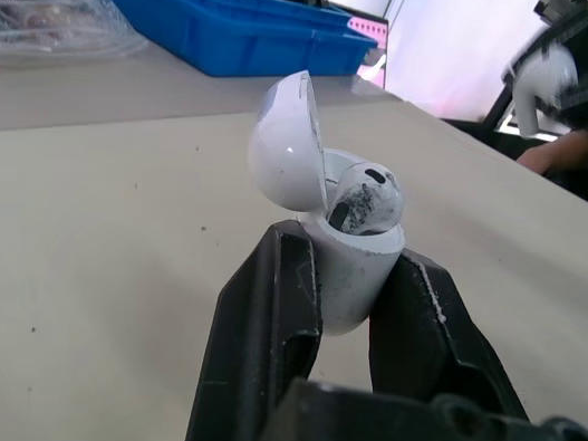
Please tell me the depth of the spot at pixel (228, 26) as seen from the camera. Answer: Approximately 42.2 cm.
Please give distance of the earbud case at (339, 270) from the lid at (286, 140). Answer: They're about 2.4 cm apart.
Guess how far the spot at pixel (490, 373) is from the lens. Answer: About 6.1 cm from the camera.
